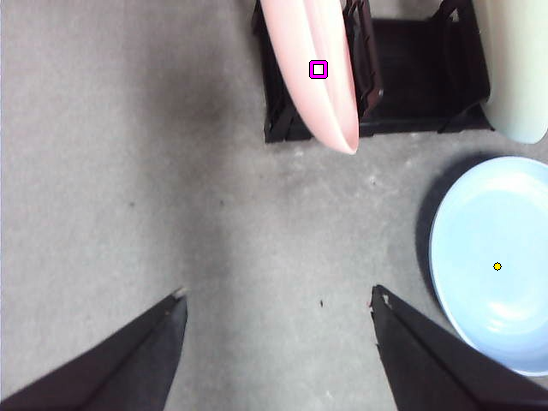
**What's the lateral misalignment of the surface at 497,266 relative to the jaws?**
212 mm right.

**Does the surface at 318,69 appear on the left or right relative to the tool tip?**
Right.

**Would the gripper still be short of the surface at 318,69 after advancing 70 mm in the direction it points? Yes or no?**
Yes.

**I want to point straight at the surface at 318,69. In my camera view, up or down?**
Up.

